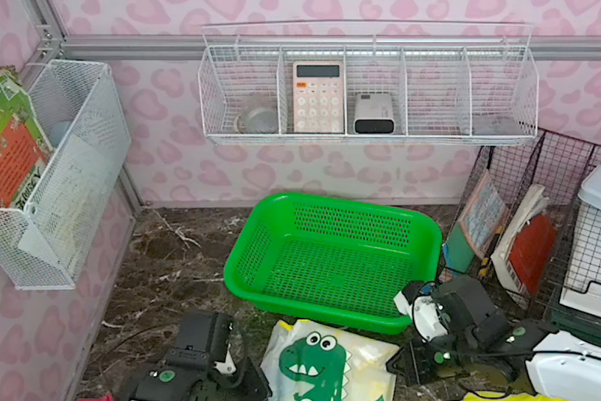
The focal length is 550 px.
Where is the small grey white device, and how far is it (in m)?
(373, 115), 0.937 m
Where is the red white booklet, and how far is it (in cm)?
(522, 259), 103.3 cm
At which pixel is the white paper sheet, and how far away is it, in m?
(63, 219), 0.837 m
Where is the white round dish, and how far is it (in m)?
(261, 119), 0.945 m
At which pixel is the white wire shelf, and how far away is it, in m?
(291, 81), 0.950 m
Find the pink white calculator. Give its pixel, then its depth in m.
(319, 88), 0.954 m
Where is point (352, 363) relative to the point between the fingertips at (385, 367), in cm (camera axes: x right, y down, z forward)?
-5.1, -0.8, -1.3
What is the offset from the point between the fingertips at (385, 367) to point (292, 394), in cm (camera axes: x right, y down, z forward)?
-13.9, 3.4, -3.0
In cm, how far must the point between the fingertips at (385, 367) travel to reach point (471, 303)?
23.2
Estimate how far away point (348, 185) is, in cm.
123.8
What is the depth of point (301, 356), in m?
0.857
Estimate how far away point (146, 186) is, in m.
1.239
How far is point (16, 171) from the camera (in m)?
0.776
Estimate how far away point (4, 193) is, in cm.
75.7
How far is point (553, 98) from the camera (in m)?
1.077
